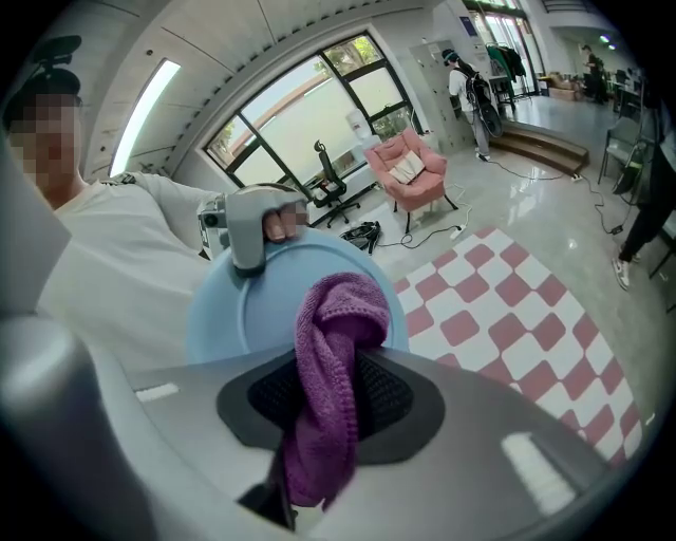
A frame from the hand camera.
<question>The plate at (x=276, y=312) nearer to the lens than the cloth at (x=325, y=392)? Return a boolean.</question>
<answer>False</answer>
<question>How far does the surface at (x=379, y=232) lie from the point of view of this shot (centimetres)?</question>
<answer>Roughly 196.9 cm.</answer>
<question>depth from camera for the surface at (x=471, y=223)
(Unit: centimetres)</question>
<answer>Roughly 124.8 cm.</answer>
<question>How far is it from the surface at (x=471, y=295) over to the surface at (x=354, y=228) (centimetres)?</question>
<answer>Roughly 185.6 cm.</answer>
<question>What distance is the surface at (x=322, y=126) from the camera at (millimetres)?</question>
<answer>Roughly 2264 mm.</answer>
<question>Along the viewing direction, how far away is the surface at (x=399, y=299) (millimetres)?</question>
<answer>Roughly 463 mm.</answer>
